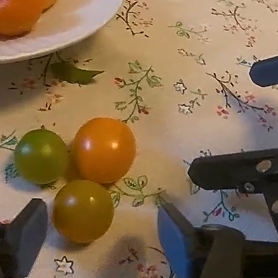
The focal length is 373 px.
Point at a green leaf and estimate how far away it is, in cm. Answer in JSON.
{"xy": [76, 73], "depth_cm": 24.4}
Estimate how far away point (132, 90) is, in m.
0.240
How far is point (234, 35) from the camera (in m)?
0.309
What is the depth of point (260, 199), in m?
0.200
